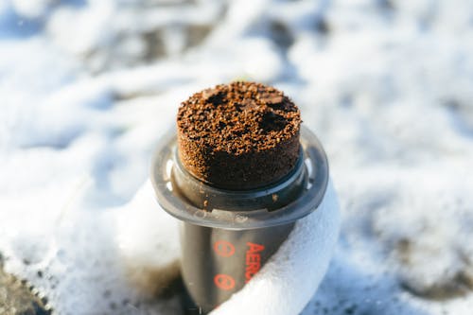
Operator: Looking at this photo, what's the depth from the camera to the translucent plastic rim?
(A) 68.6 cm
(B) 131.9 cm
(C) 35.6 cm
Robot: C
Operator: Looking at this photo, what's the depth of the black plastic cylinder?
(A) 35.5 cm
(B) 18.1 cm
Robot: A
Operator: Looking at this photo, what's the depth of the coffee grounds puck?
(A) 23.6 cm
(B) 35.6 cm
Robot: B
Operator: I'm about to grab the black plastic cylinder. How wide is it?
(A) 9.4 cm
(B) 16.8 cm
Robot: A
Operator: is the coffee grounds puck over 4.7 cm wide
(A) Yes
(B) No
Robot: A
